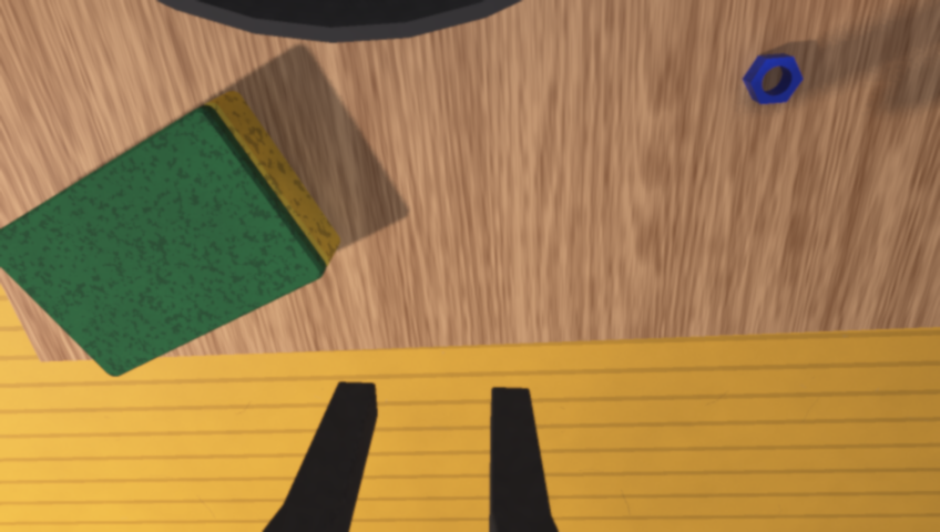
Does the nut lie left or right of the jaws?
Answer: Right.
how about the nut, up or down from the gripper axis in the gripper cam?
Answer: Up.
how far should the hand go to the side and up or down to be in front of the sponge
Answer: 8.6 centimeters left and 0.4 centimeters up.
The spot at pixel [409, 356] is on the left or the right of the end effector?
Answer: Left.
